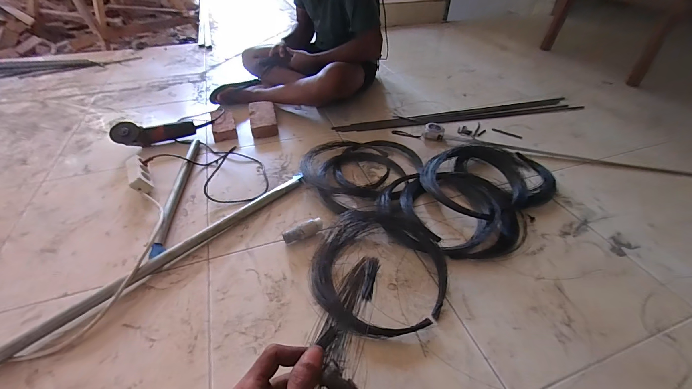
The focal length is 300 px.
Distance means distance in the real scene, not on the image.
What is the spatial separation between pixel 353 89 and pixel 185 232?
0.802 m

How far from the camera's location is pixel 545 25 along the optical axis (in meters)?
1.635

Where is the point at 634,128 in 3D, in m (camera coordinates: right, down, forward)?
(0.917, -0.209, 0.965)

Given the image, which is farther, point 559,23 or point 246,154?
point 559,23

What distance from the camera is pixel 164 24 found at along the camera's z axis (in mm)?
2242

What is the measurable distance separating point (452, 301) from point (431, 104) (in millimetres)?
849

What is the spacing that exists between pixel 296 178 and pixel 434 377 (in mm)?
645

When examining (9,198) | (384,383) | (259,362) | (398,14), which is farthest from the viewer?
(398,14)

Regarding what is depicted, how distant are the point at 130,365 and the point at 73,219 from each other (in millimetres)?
508

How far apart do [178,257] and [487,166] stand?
2.990 ft

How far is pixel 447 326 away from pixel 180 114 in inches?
50.17

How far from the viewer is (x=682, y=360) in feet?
1.841

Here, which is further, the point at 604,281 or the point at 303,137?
the point at 303,137

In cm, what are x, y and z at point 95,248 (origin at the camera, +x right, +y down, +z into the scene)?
(-64.1, 13.7, 77.7)

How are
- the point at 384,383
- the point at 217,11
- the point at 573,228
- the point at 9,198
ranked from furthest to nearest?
1. the point at 217,11
2. the point at 9,198
3. the point at 573,228
4. the point at 384,383

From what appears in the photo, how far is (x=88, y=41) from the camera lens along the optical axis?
2.129 meters

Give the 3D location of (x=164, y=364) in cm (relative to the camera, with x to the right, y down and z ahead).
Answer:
(-34.3, 32.1, 57.4)

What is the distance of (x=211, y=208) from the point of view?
0.882m

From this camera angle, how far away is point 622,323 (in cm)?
61.0

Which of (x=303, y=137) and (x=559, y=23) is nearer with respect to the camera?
(x=303, y=137)

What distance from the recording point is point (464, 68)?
57.75 inches

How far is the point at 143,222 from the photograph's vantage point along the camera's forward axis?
84.0cm

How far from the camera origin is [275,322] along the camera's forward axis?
64.5 centimetres
